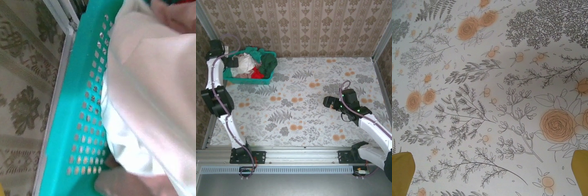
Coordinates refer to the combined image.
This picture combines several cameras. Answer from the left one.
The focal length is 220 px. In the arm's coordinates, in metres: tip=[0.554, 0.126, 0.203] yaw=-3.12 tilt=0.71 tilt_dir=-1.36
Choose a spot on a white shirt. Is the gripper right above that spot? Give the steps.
White shirt: at (192, 106)
Going straight down, the gripper lands at: (130, 175)
Gap right in the picture ≈ 0.046 m
Gap up in the picture ≈ 0.045 m
Picture right, in the arm's axes = (cos(yaw), sin(yaw)) = (cos(-3.12), sin(-3.12)) = (-1.000, -0.022)
Picture up, in the arm's axes = (-sin(yaw), cos(yaw)) = (0.022, -1.000)
Move = gap right * picture right + gap up * picture up = 0.046 * (-1.000, -0.022) + 0.045 * (0.022, -1.000) = (-0.045, -0.046) m
Target = tip + move = (0.554, 0.126) + (-0.045, -0.046) = (0.509, 0.080) m
Distance to move = sqrt((-0.045)^2 + (-0.046)^2) = 0.064 m
Lined up (within 0.02 m)? 0.064 >= 0.02, so no
